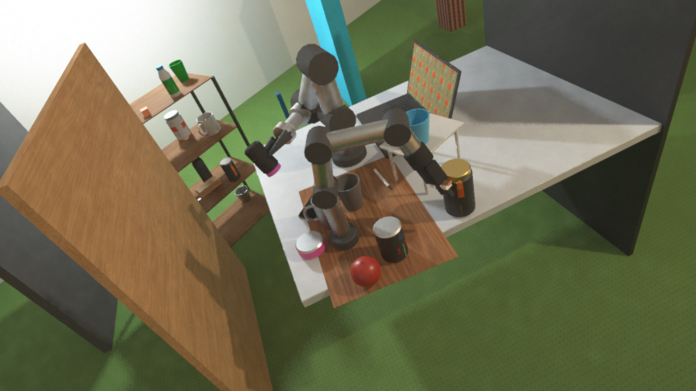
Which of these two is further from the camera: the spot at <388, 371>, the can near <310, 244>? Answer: spot at <388, 371>
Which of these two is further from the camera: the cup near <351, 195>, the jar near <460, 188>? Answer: cup
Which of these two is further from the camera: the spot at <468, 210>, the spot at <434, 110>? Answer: spot at <434, 110>
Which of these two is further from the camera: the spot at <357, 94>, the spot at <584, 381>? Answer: spot at <357, 94>
